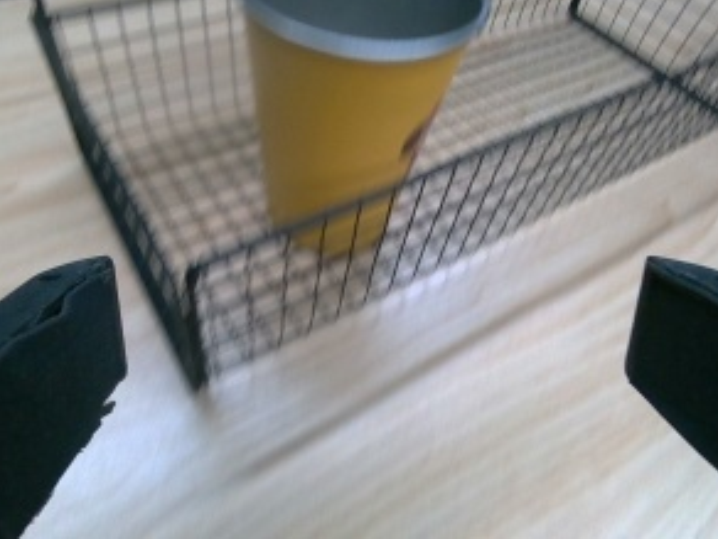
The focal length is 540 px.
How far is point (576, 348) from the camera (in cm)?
22.9
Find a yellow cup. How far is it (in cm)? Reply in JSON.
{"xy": [367, 15], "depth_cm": 22.2}
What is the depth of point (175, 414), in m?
0.20
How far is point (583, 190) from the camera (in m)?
0.29
